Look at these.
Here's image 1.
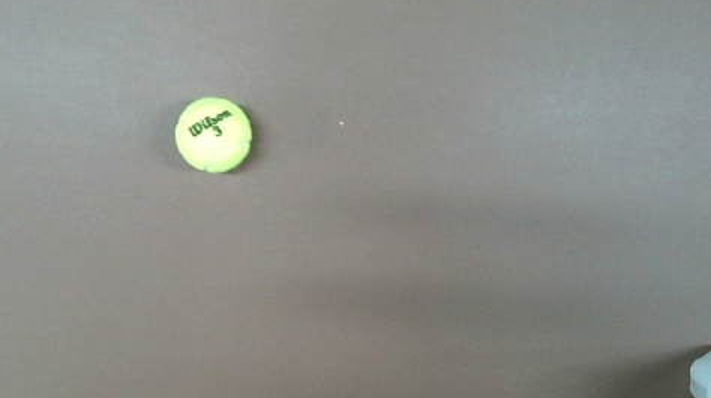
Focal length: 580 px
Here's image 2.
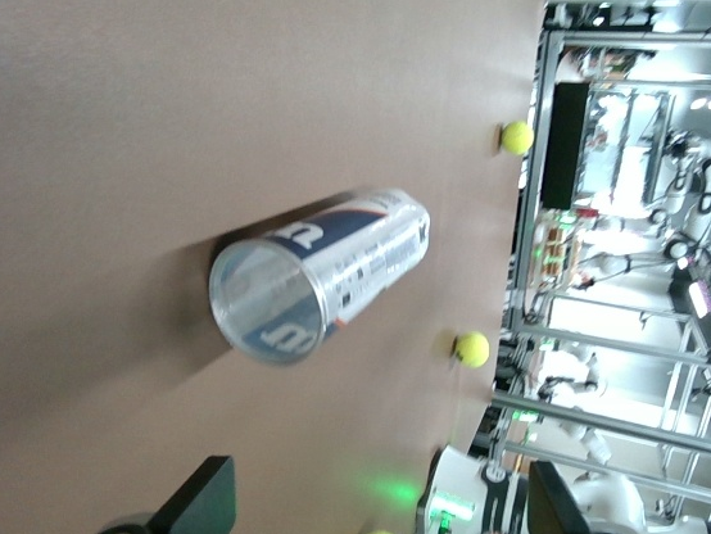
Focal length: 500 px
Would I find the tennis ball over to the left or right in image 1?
left
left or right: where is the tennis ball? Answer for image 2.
right
